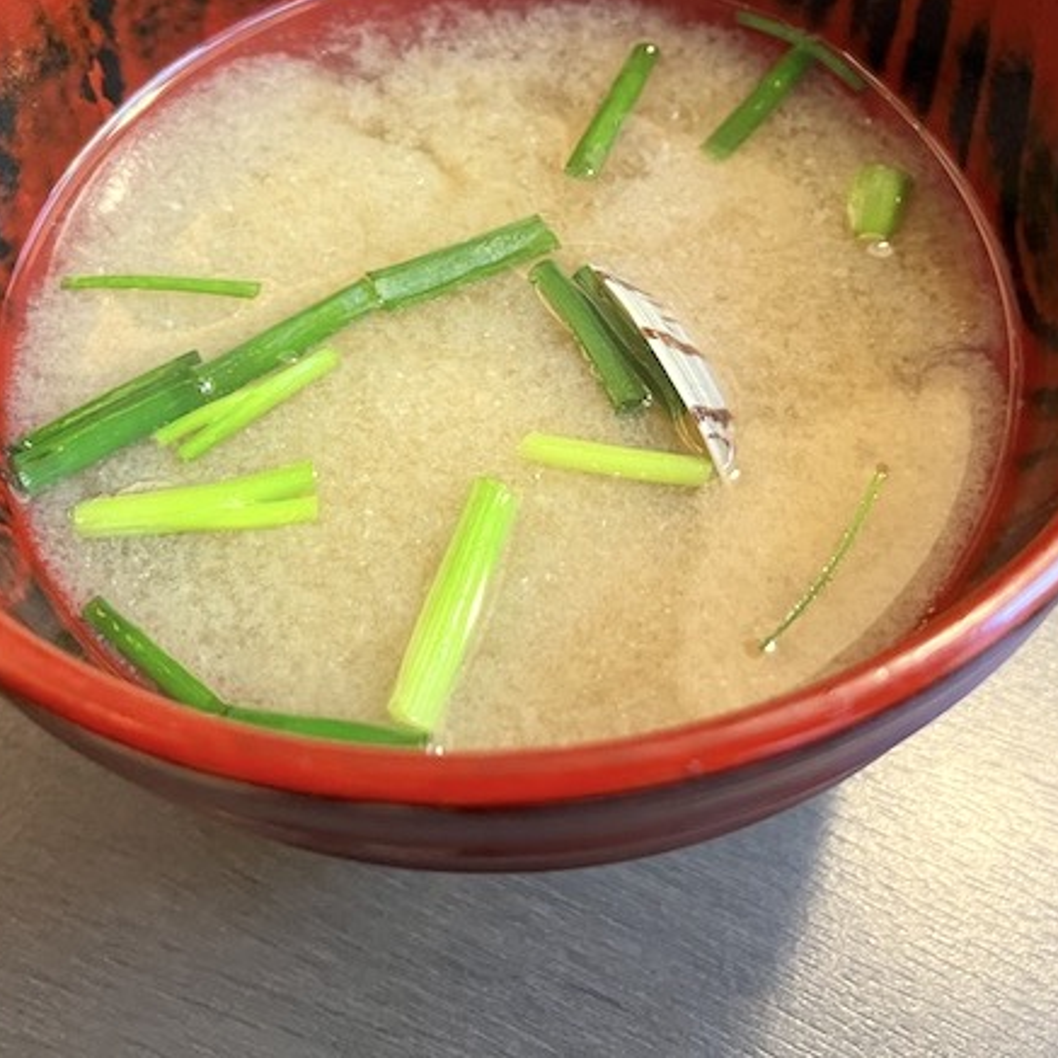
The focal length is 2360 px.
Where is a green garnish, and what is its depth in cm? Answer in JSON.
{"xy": [262, 354], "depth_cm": 22.6}
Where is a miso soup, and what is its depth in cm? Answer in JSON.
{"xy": [499, 366], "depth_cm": 22.9}
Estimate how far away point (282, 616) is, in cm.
21.2
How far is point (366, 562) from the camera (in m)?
0.21
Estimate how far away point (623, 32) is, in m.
0.26
